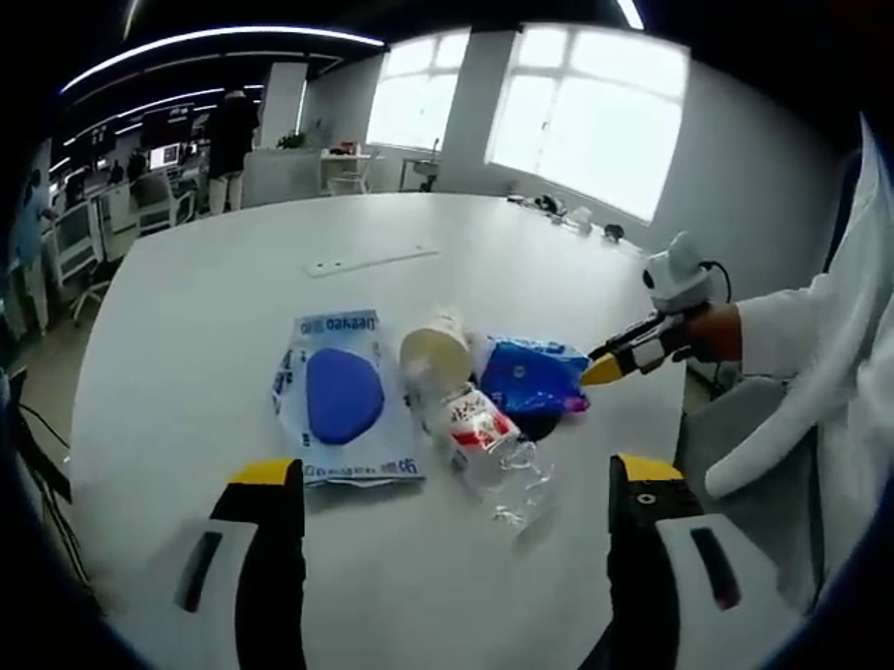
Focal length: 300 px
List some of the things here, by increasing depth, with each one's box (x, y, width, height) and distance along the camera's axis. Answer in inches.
1. clear plastic bottle: [405, 362, 148, 170], 7.5 in
2. blue and white package: [272, 310, 151, 177], 9.7 in
3. dark blue oval object: [306, 348, 78, 97], 10.2 in
4. white paper cup: [400, 313, 72, 82], 10.7 in
5. blue and white package: [475, 336, 114, 79], 12.1 in
6. white power strip: [303, 244, 137, 34], 19.8 in
7. gray office chair: [243, 149, 78, 59], 45.5 in
8. green potted plant: [277, 131, 30, 18], 100.0 in

